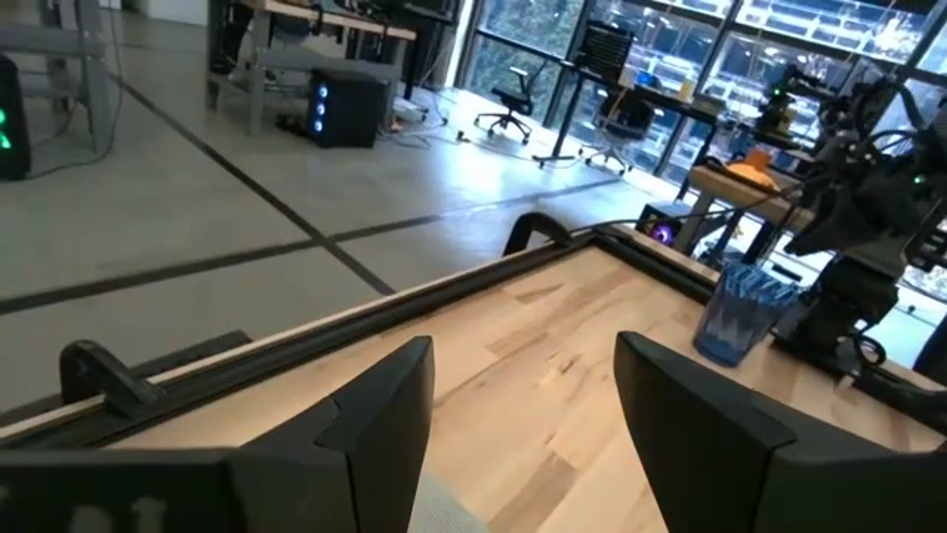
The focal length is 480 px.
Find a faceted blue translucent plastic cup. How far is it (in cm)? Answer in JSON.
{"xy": [750, 301], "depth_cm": 58.9}
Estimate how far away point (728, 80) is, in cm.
410.0
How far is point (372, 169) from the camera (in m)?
3.209
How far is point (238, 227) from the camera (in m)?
2.149
